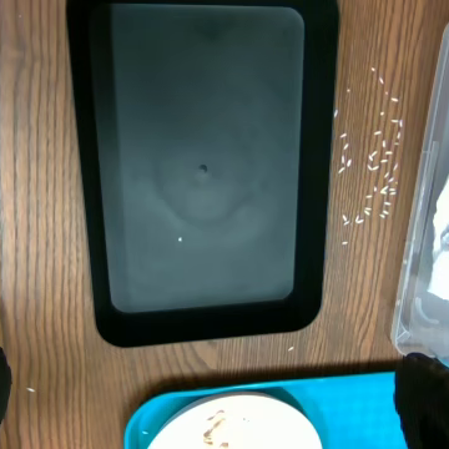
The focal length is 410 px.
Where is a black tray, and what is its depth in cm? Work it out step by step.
Location: (205, 75)
Edges: (82, 173), (328, 173)
Span in the image = 328 − 82 = 246 px
Actual span ≈ 20.6 cm
Depth = focal length × actual span / span in the image = 410 × 20.6 / 246 = 34.3 cm
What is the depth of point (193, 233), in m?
0.348
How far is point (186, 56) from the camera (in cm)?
31.0
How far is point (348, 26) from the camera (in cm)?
32.5
